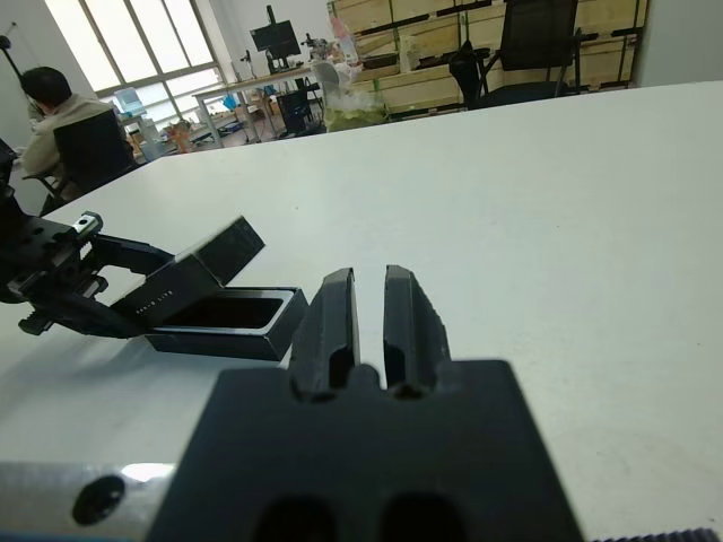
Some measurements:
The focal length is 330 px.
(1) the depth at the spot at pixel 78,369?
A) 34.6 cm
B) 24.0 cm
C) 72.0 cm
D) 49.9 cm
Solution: B
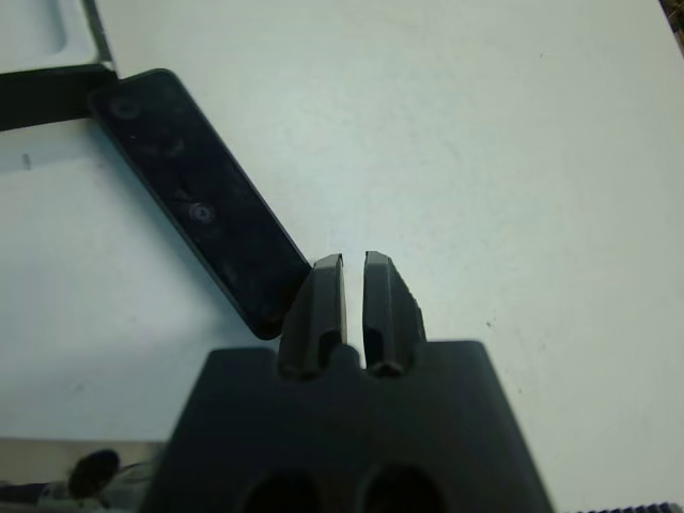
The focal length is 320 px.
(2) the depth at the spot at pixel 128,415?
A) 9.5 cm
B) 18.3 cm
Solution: A
